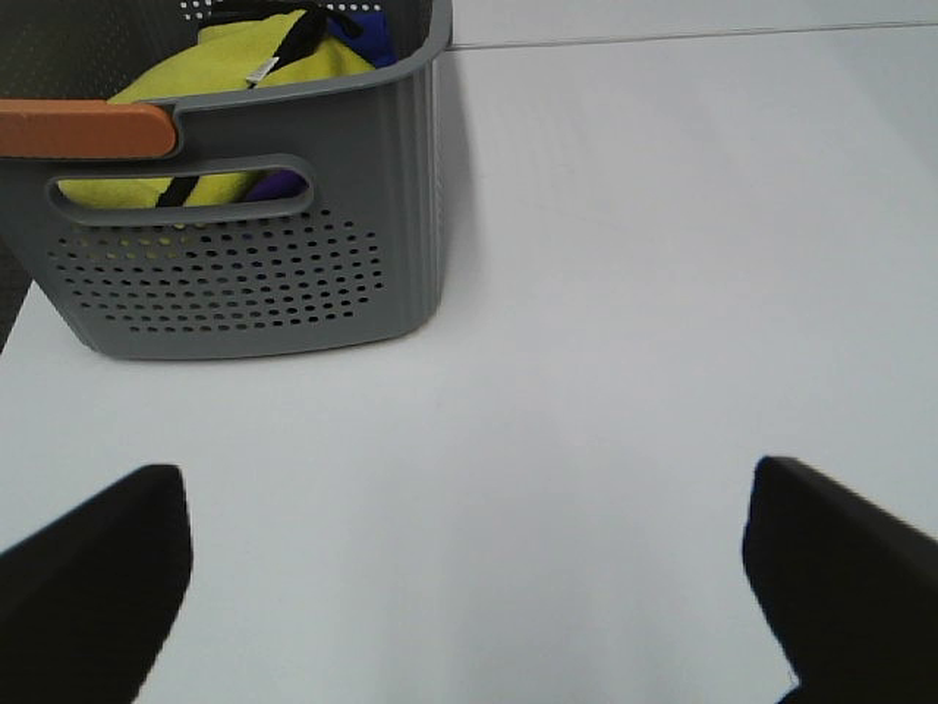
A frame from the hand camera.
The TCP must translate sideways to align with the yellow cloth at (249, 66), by 130 millimetres to the left.
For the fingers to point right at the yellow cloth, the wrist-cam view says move up.
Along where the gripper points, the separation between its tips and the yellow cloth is 382 millimetres.
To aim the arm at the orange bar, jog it 145 millimetres to the left and 41 millimetres up.
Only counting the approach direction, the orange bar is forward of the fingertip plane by 193 millimetres.
